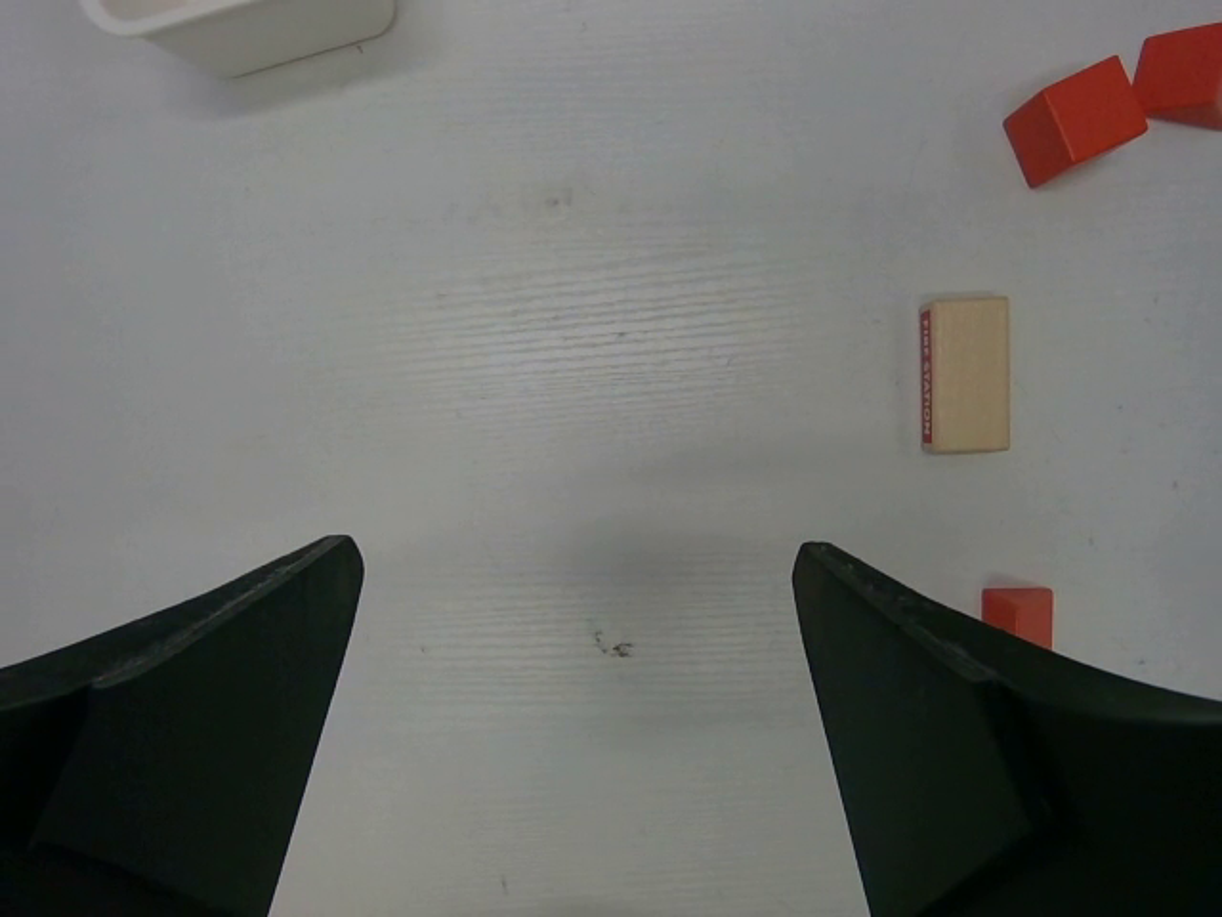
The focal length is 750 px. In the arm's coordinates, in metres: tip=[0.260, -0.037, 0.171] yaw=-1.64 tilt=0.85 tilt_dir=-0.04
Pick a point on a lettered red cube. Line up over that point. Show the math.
Lettered red cube: pixel (1089, 113)
Spot straight below the gripper: (602, 499)
Gap right in the picture ≈ 0.172 m
Gap up in the picture ≈ 0.140 m
Picture right, in the arm's axes = (cos(yaw), sin(yaw)) = (cos(-1.64), sin(-1.64)) = (-0.069, -0.998)
Picture up, in the arm's axes = (-sin(yaw), cos(yaw)) = (0.998, -0.069)
Move = gap right * picture right + gap up * picture up = 0.172 * (-0.069, -0.998) + 0.140 * (0.998, -0.069) = (0.128, -0.181) m
New position = tip + move = (0.260, -0.037) + (0.128, -0.181) = (0.388, -0.218) m
Distance to move = sqrt(0.128^2 + (-0.181)^2) = 0.222 m
Lined up to begin with (within 0.02 m)? 0.222 >= 0.02, so no
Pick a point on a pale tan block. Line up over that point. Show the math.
Pale tan block: pixel (965, 333)
Spot straight below the gripper: (602, 499)
Gap right in the picture ≈ 0.139 m
Gap up in the picture ≈ 0.067 m
Picture right, in the arm's axes = (cos(yaw), sin(yaw)) = (cos(-1.64), sin(-1.64)) = (-0.069, -0.998)
Picture up, in the arm's axes = (-sin(yaw), cos(yaw)) = (0.998, -0.069)
Move = gap right * picture right + gap up * picture up = 0.139 * (-0.069, -0.998) + 0.067 * (0.998, -0.069) = (0.057, -0.143) m
New position = tip + move = (0.260, -0.037) + (0.057, -0.143) = (0.317, -0.180) m
Distance to move = sqrt(0.057^2 + (-0.143)^2) = 0.154 m
Lined up to begin with (within 0.02 m)? 0.154 >= 0.02, so no
